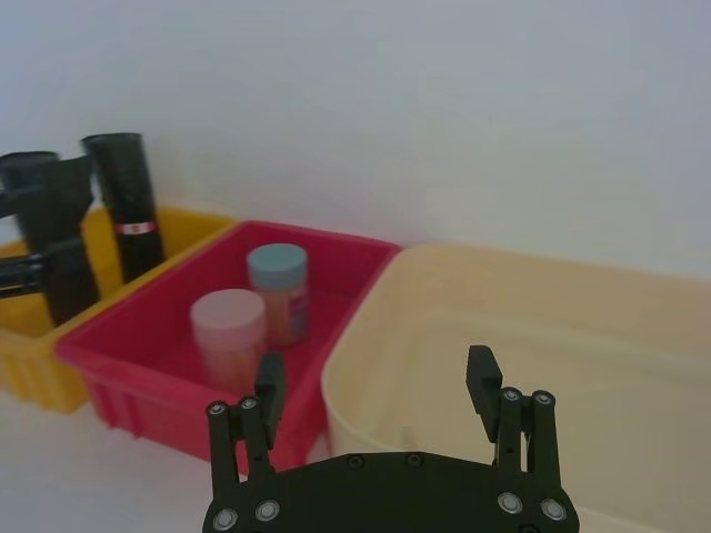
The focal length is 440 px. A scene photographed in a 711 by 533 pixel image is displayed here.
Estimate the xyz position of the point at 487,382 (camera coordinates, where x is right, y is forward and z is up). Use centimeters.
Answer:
(4.6, 15.6, -4.2)

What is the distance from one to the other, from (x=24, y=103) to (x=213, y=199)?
28.1 cm

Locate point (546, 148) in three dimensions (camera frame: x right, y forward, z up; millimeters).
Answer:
(151, 347, 95)

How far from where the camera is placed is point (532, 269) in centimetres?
38.5

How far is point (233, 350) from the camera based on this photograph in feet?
0.951

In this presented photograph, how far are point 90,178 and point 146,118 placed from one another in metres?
0.170

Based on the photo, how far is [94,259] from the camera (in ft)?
1.532

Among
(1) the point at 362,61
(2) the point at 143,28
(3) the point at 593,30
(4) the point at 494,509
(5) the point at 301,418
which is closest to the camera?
(4) the point at 494,509

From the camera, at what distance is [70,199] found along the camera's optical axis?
33.5 cm

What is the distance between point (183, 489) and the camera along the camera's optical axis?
27.2cm

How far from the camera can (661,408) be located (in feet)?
1.076

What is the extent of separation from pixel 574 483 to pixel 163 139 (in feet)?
1.673

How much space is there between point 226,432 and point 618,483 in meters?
0.271

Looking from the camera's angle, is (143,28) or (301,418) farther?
(143,28)

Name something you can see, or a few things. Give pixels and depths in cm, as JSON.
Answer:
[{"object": "cream tub", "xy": [556, 322], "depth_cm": 39.5}]

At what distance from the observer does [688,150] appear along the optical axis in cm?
31.0

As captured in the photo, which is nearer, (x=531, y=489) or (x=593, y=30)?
(x=531, y=489)

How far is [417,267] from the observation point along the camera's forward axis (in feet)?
1.333
